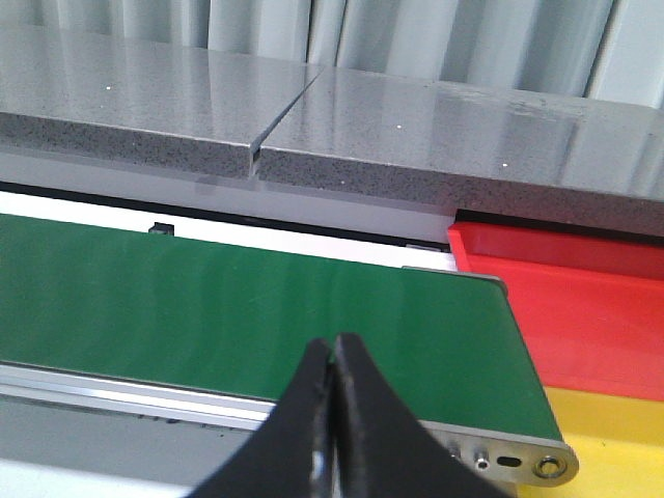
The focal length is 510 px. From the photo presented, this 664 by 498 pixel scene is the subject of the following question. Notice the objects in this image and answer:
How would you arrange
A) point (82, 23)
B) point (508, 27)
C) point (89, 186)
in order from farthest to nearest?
point (82, 23) > point (508, 27) > point (89, 186)

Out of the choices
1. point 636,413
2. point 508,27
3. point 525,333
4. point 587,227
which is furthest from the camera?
point 508,27

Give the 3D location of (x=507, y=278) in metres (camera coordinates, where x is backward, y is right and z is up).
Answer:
(-0.522, 0.182, -0.042)

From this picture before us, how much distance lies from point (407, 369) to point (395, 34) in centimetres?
100.7

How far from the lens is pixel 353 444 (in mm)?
74

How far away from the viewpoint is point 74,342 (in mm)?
275

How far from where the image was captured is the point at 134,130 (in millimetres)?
534

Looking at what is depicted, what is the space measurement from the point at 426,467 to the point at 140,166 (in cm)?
54.4

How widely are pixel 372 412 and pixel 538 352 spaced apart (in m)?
0.382

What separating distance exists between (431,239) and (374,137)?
0.139 meters

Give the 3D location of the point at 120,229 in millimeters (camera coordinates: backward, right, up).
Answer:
(-389, -157, 5)

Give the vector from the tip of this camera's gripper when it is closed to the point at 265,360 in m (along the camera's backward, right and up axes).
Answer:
(-0.161, -0.037, -0.035)

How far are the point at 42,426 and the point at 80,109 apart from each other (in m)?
0.411

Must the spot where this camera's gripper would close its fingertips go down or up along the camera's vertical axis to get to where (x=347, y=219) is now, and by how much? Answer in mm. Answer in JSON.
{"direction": "up", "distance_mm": 51}

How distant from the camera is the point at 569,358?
1.366 ft

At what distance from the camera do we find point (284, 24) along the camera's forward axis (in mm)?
1118

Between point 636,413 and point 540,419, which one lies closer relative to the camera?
point 540,419

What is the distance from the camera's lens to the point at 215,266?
1.175ft

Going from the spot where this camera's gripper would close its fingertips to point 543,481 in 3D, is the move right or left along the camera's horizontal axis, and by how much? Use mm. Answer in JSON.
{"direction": "right", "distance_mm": 102}

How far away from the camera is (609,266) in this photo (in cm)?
54.7

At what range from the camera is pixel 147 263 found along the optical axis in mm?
353

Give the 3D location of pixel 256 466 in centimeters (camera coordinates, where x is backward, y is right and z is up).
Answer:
(-6.7, -0.9, -3.0)

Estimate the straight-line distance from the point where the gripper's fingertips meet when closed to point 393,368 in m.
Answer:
0.174

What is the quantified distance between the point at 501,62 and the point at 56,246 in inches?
40.90

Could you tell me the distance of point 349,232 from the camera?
0.577 meters

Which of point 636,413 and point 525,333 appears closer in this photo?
point 636,413
